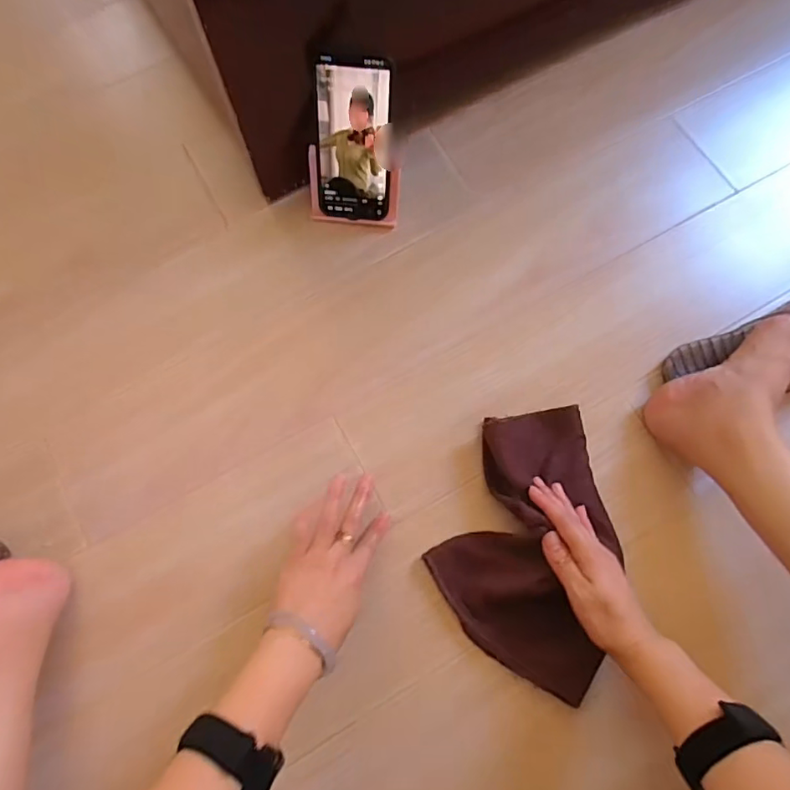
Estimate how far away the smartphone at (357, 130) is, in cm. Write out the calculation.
Opposite edges: (354, 57), (351, 221)
True size across the line of sight ≈ 17.0 cm
Size in the image = √((354 − 351)² + (221 − 57)²) = 164 px
Focal length ≈ 530 px
Distance = focal length × true size ÷ size in the image = 530 × 17.0 ÷ 164 = 54.9 cm
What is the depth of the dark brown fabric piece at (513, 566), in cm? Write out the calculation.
Opposite edges: (574, 404), (574, 708)
True size across the line of sight ≈ 28.5 cm
Size in the image = 708 − 404 = 304 px
Distance = focal length × true size ÷ size in the image = 530 × 28.5 ÷ 304 = 49.7 cm
